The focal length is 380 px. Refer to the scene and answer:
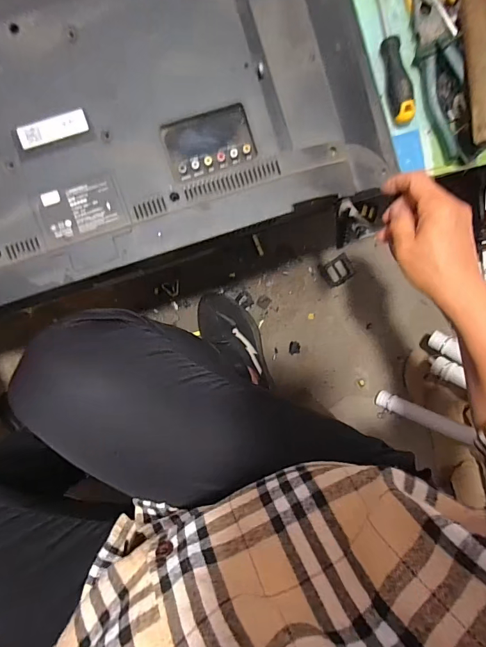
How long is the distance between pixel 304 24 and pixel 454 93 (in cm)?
20.5

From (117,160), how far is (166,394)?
0.796ft

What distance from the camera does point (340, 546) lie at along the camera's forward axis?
22.0 centimetres

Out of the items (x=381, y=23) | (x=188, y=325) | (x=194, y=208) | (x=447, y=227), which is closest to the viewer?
(x=447, y=227)

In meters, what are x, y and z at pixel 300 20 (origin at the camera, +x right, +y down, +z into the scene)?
(0.062, -0.324, 0.409)

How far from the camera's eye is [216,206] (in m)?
0.387

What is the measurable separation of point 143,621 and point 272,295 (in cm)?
61.3

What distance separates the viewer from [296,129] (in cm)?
41.8

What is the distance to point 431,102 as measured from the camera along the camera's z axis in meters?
0.467

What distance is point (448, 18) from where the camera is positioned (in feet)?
1.470

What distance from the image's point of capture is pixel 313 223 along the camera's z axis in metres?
0.761

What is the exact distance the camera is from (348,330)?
789mm

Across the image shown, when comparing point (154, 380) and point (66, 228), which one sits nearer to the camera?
point (154, 380)

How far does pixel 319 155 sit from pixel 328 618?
15.71 inches

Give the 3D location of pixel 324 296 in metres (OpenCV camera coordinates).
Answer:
(0.168, -0.056, 0.783)

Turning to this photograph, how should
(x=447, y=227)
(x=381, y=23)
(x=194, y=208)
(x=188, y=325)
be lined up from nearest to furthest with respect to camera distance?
(x=447, y=227) < (x=194, y=208) < (x=381, y=23) < (x=188, y=325)

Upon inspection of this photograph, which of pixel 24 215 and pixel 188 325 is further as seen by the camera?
pixel 188 325

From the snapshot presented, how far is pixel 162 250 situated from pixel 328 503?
0.902 ft

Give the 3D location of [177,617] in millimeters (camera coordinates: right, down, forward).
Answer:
(-36, 163, 211)

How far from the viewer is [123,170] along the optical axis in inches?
15.50

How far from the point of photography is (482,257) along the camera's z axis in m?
0.769

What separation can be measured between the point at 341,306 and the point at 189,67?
524 millimetres
